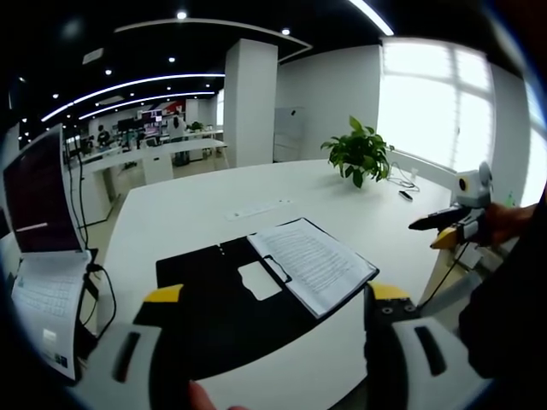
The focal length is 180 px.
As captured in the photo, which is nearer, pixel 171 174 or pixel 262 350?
pixel 262 350

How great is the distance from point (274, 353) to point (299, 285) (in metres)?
0.16

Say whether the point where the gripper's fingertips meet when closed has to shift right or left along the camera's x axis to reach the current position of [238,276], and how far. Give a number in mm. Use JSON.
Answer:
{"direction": "left", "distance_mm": 89}

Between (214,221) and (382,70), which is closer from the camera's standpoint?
(214,221)

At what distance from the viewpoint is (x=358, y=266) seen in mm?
389

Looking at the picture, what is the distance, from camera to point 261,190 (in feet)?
2.75

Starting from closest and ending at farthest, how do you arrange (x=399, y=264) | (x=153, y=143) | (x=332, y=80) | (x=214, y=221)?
(x=399, y=264) → (x=214, y=221) → (x=332, y=80) → (x=153, y=143)

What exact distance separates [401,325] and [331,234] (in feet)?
1.67

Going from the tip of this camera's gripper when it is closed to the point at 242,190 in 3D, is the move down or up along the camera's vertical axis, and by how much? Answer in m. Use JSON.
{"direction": "up", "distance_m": 0.130}

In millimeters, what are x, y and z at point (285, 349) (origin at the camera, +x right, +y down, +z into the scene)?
(15, 243, 231)

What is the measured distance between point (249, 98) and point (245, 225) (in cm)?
267.6

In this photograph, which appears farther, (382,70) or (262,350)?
(382,70)

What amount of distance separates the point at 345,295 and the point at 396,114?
2542mm

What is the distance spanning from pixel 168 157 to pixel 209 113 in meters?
5.73

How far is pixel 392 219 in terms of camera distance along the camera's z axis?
2.079 ft

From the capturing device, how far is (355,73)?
202.9 cm

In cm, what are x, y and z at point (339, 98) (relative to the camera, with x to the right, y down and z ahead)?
(103.0, -171.9, 241.2)

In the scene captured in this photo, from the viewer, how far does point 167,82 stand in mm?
4196

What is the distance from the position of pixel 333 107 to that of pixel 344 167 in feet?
7.37

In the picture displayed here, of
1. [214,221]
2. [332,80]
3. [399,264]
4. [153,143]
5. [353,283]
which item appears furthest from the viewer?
[153,143]

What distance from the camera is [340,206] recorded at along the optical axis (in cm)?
72.7

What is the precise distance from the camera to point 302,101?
9.975ft

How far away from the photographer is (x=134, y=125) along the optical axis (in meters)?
3.55

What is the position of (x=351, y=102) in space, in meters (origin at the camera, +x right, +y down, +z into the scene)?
(1.169, -1.576, 2.279)

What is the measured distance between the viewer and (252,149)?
298.6 centimetres

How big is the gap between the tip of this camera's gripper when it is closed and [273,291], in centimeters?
26.0

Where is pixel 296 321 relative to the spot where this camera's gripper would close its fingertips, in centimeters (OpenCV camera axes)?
(3.4, 15.8, 16.8)
